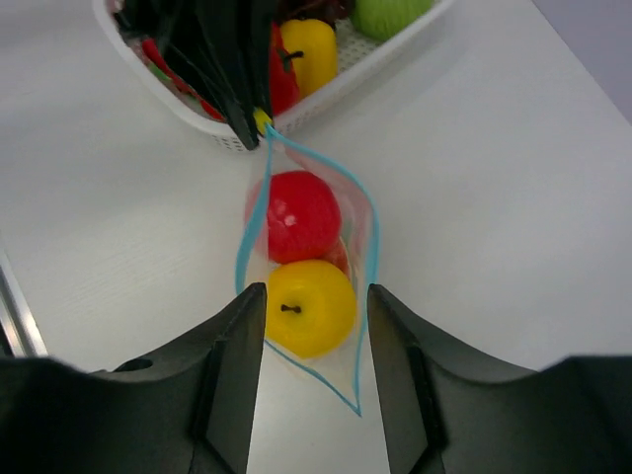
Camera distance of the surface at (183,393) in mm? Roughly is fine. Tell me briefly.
Looks like 61 millimetres.
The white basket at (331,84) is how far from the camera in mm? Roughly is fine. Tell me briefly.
About 353 millimetres.
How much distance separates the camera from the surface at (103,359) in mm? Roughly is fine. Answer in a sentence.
I'd say 355 millimetres.
